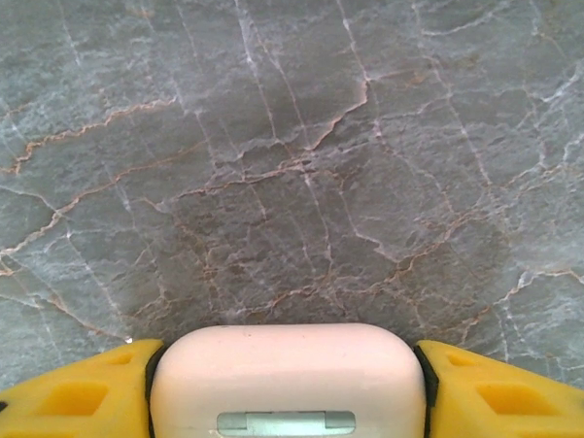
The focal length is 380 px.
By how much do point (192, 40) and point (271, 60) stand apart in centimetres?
1.7

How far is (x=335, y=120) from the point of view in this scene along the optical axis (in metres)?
0.084

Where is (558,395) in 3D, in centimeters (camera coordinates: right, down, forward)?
(4.8, 3.2, 6.8)

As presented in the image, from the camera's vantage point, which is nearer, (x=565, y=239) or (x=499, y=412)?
(x=499, y=412)

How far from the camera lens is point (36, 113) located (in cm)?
8.4

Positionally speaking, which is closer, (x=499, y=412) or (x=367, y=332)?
(x=499, y=412)

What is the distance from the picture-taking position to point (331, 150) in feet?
0.278

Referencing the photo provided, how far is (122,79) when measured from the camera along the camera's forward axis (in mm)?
83

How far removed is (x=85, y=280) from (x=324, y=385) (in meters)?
0.062

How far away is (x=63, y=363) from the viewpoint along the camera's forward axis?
9.7 cm

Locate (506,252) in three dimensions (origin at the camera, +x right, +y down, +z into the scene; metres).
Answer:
(0.050, 0.008, 0.089)

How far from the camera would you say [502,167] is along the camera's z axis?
8.5 centimetres

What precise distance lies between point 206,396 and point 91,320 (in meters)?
0.040

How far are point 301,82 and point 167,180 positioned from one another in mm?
37

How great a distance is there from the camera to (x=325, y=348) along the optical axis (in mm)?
78

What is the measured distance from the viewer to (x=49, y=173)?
0.087 metres
